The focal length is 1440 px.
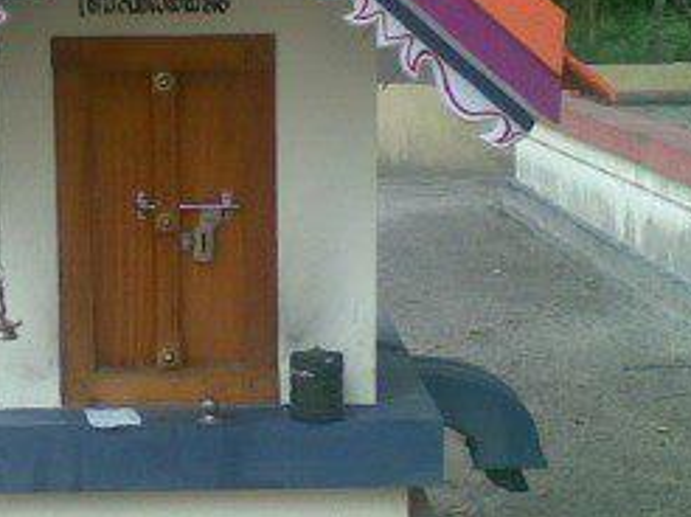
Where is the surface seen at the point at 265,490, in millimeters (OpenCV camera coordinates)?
(-258, 732, 4629)

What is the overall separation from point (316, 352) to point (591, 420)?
341cm

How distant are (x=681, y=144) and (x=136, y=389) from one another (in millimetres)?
6593

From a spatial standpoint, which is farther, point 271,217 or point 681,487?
point 681,487

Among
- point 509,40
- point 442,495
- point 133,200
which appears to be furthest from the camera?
point 442,495

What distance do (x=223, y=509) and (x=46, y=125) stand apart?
1369 millimetres

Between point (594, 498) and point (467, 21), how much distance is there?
314cm

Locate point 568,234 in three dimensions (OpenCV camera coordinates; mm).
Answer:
(1934, -219, 12826)

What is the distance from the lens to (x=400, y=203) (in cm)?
1468

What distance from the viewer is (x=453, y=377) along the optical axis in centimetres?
507

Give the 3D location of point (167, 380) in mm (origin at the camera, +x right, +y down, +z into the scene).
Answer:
(-596, 407, 4809)

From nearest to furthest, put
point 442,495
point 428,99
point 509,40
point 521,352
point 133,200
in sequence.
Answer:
point 509,40
point 133,200
point 442,495
point 521,352
point 428,99

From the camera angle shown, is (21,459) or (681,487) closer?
(21,459)

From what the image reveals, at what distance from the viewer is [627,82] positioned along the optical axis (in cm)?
1737

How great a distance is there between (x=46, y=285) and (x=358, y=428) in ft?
3.69

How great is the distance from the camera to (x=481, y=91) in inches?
166

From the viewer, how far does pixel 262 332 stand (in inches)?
190

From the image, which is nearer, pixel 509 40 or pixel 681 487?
pixel 509 40

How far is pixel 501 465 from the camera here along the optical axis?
508 cm

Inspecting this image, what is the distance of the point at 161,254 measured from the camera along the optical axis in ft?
15.8

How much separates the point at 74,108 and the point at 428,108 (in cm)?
1209

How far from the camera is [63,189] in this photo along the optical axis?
184 inches

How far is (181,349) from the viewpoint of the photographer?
15.9ft
